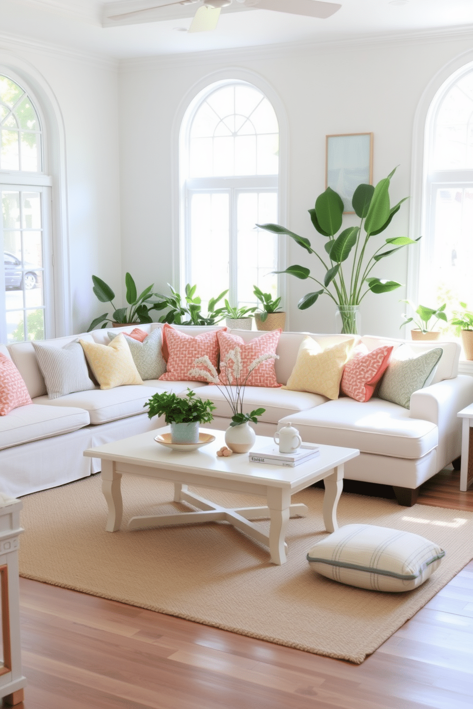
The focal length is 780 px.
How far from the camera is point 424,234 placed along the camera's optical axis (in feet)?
20.1

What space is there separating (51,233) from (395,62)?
317 centimetres

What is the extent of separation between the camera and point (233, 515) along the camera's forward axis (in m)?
3.98

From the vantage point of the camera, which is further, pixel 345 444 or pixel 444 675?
pixel 345 444

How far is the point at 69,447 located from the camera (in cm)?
469

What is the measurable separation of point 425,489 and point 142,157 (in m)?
4.18

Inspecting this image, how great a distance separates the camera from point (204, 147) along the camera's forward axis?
23.2ft

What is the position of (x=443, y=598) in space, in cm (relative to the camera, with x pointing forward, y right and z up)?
(318, 84, -100)

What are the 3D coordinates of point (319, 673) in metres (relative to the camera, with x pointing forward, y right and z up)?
(2.62, 0.28, -1.07)

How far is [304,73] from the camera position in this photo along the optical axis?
6375 millimetres

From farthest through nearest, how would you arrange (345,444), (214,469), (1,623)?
1. (345,444)
2. (214,469)
3. (1,623)

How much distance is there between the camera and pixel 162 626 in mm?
2953

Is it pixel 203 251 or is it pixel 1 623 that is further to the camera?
pixel 203 251

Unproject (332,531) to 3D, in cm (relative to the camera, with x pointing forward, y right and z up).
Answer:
(392, 48, -89)

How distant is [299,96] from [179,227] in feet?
5.18

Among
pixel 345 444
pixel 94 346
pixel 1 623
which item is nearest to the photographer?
pixel 1 623

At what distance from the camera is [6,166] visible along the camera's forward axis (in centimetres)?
636

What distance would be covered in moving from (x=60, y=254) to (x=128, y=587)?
4065 mm

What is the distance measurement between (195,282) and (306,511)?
349 centimetres

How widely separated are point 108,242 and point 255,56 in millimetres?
2132

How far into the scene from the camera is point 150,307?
7.33m

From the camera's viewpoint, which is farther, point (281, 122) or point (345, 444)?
point (281, 122)

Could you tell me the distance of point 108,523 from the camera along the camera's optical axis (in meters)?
3.95
